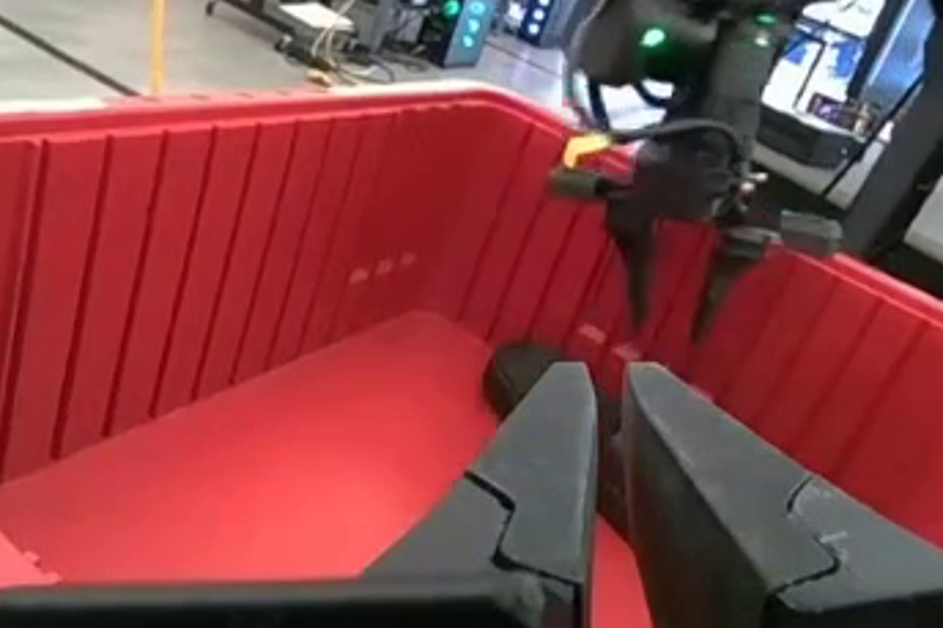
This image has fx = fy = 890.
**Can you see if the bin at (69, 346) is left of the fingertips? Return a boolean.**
true

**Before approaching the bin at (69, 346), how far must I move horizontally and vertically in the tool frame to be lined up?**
left: 9.0 inches; down: 5.5 inches

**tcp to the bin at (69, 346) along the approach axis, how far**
approximately 11.1 inches

